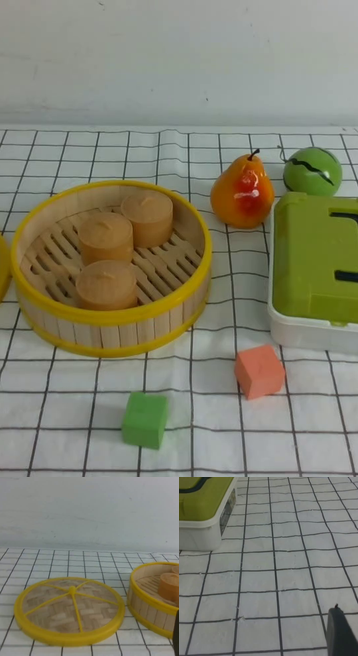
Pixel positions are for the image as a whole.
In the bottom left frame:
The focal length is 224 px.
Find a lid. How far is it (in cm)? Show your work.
Pixel: (69, 610)
Edge pixels: (14, 611), (124, 611)
Span in pixels = 124 - 14 = 110 px
True span ≈ 21.4 cm
Depth = focal length * true span / span in pixels = 224 * 21.4 / 110 = 43.6 cm
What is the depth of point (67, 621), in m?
0.401
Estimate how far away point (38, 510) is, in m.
0.740
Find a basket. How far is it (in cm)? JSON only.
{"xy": [151, 611], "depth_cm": 42.7}
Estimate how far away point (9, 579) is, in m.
0.560
